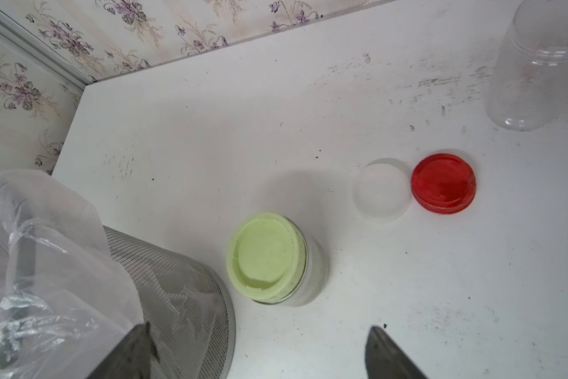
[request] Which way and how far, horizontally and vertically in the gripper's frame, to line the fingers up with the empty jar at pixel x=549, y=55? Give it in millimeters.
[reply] You'd move 235 mm right and 66 mm up.
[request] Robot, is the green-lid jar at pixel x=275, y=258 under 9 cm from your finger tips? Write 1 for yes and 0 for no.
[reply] 0
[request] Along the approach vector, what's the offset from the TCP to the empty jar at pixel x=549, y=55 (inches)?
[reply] The empty jar at pixel x=549, y=55 is 7.4 in ahead.
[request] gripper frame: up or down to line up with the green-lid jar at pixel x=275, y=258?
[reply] Go down.
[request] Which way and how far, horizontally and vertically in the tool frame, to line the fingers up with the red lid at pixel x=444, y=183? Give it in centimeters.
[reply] Move the gripper 20.7 cm right and 6.1 cm down.
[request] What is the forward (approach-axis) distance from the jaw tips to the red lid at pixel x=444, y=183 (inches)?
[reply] 8.8 in more.
